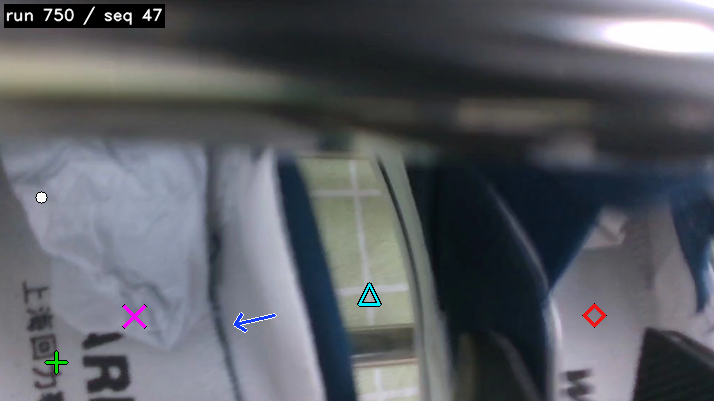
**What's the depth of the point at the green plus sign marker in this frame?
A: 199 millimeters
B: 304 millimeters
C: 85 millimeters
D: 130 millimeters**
A

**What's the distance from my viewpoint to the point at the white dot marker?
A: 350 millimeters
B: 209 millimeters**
B

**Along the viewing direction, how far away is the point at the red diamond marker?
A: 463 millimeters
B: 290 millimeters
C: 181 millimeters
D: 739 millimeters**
B

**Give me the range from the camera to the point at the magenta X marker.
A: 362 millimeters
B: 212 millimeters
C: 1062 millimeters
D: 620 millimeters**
B

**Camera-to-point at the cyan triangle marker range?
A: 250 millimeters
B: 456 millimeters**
A

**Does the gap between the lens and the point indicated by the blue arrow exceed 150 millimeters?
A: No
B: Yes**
B

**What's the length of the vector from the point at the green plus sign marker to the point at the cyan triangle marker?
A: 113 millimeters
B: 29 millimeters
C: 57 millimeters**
A

